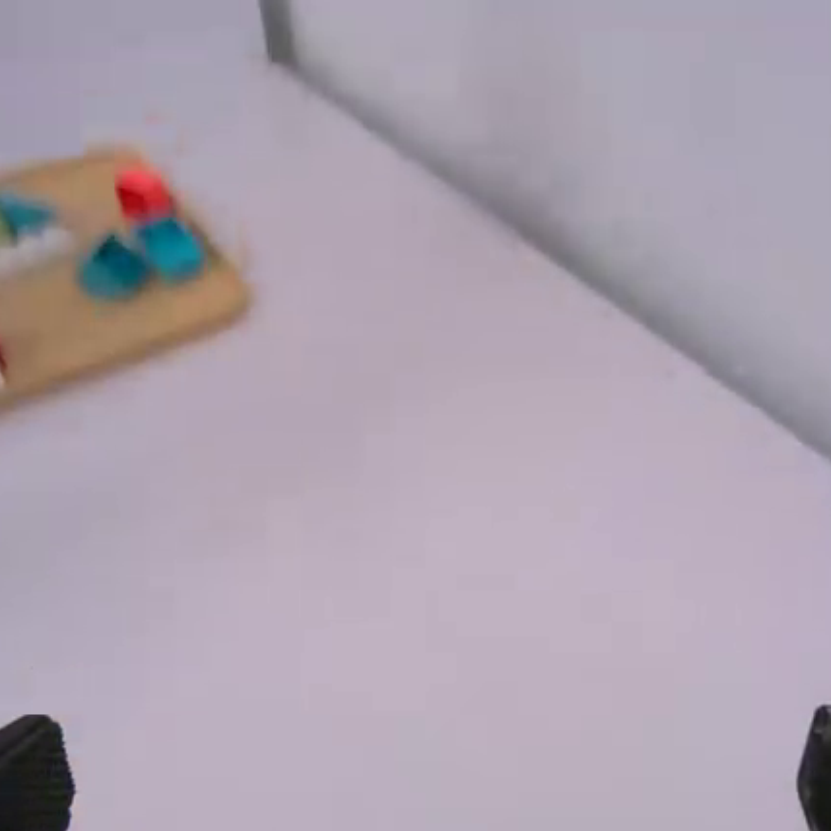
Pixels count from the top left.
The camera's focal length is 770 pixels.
Do you think the block at pixel (142, 193) is too wide for the gripper fingers if they open to 20 millimeters? Reply YES or NO.

YES

Horizontally speaking, does the block at pixel (142, 193) need to move left or right to be in the middle of the image?

right

